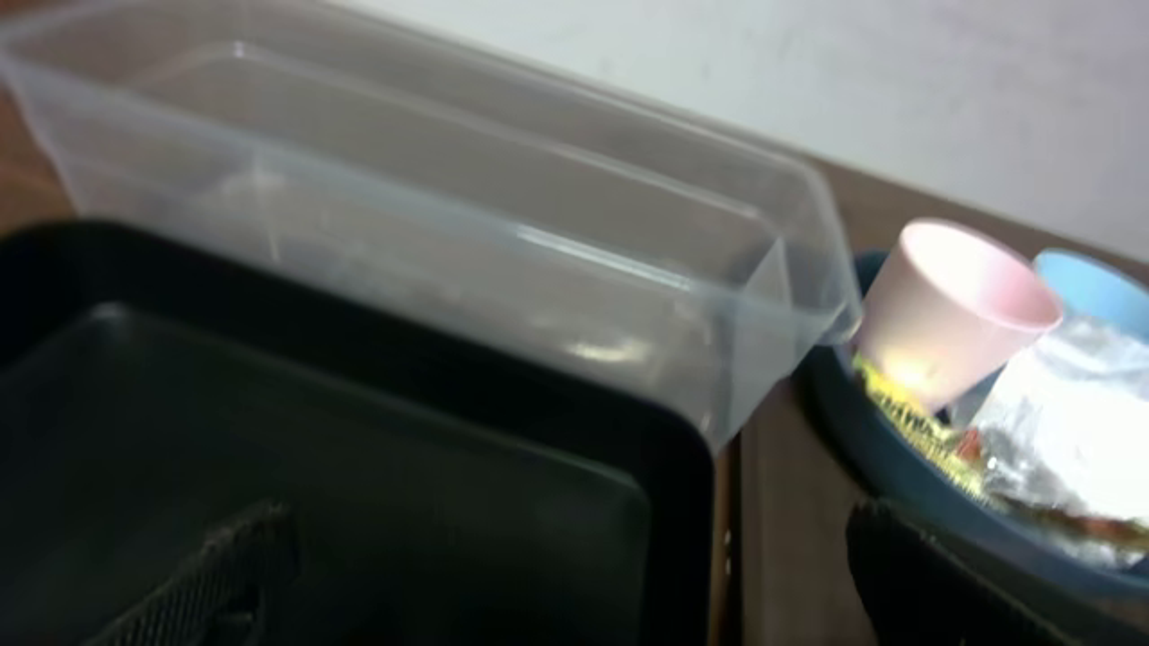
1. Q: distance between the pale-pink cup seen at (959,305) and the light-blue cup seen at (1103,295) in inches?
4.9 inches.
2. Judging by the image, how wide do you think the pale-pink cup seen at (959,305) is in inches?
2.6 inches.
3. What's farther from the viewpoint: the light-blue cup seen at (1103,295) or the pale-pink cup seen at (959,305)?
The light-blue cup.
